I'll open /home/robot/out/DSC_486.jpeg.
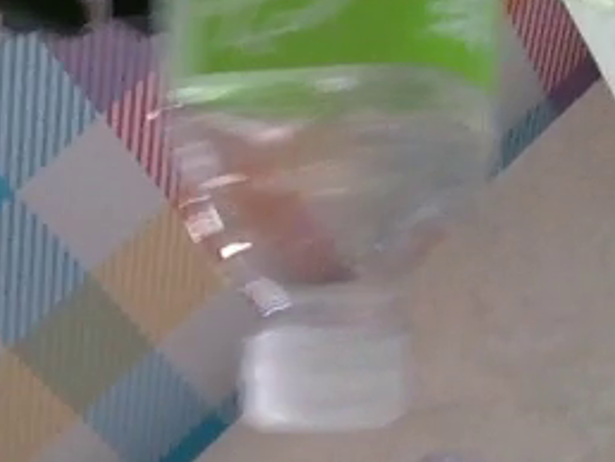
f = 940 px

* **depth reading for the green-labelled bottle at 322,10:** 6.5 inches.
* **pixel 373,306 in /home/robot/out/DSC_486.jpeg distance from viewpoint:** 7.3 inches.
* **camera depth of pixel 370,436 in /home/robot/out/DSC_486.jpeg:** 26.2 inches.
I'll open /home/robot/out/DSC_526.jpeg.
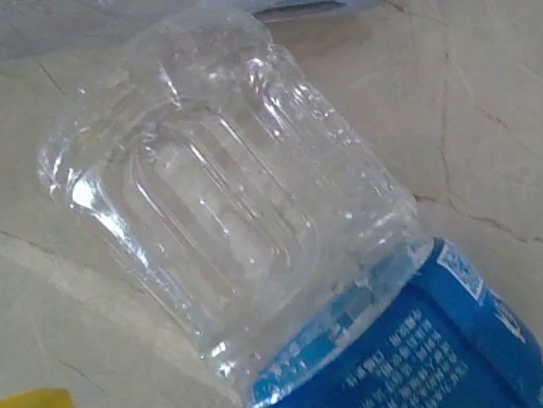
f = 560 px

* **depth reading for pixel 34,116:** 7.1 inches.
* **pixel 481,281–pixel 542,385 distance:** 0.9 inches.
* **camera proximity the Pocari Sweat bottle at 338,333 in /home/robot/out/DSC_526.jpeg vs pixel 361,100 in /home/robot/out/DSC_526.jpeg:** The Pocari Sweat bottle at 338,333 in /home/robot/out/DSC_526.jpeg.
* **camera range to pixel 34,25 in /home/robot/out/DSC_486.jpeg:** 8.6 inches.
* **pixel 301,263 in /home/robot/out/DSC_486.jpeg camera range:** 7.1 inches.
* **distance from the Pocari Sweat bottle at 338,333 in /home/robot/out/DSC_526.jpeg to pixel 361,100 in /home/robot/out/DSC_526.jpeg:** 3.0 inches.
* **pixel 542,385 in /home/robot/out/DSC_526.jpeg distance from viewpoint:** 4.1 inches.
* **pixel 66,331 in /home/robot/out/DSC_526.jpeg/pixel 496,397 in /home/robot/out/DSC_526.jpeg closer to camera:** Pixel 496,397 in /home/robot/out/DSC_526.jpeg.
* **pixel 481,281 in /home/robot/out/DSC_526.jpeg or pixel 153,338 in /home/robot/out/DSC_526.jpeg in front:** Pixel 481,281 in /home/robot/out/DSC_526.jpeg.
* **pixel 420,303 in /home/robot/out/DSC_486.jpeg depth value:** 29.8 inches.
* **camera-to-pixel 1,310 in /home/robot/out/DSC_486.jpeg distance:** 28.1 inches.
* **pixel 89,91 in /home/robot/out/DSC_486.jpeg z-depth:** 28.2 inches.
